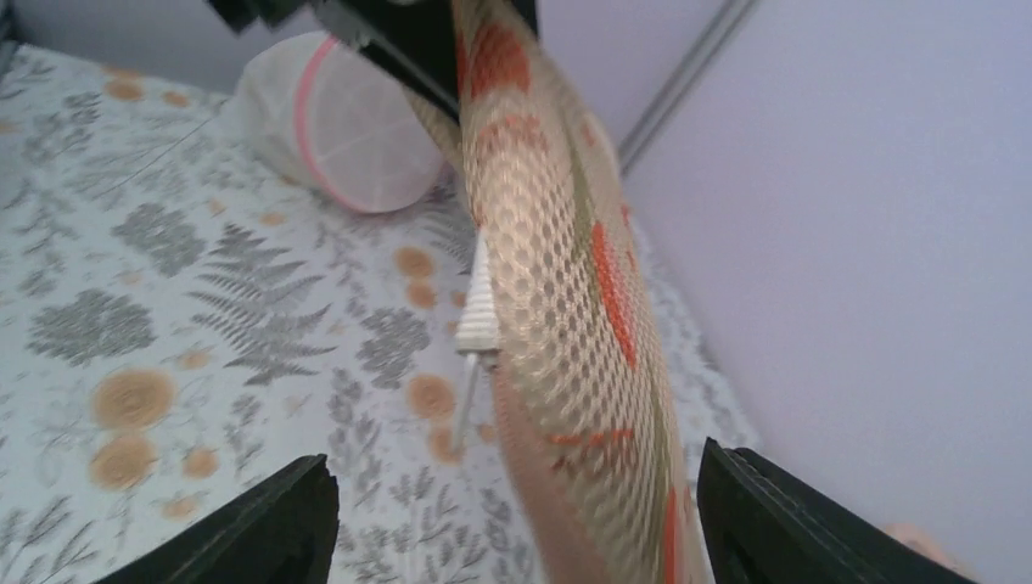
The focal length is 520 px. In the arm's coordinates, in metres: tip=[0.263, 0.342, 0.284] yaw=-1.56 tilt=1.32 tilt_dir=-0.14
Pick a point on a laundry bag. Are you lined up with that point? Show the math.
Laundry bag: pixel (548, 304)
Going straight down, the gripper lands at: (528, 482)
Gap right in the picture: about -0.013 m, after correcting for the viewing angle (in raw pixels, the point is right of the landing spot)
Gap up in the picture: about 0.012 m
Picture right, in the arm's axes = (cos(yaw), sin(yaw)) = (cos(-1.56), sin(-1.56)) = (0.011, -1.000)
Picture up, in the arm's axes = (-sin(yaw), cos(yaw)) = (1.000, 0.011)
Move = gap right * picture right + gap up * picture up = -0.013 * (0.011, -1.000) + 0.012 * (1.000, 0.011) = (0.012, 0.013) m
New position = tip + move = (0.263, 0.342) + (0.012, 0.013) = (0.275, 0.355) m
Distance to move = sqrt(0.012^2 + 0.013^2) = 0.018 m
Lined up (within 0.02 m)? 0.018 < 0.02, so yes
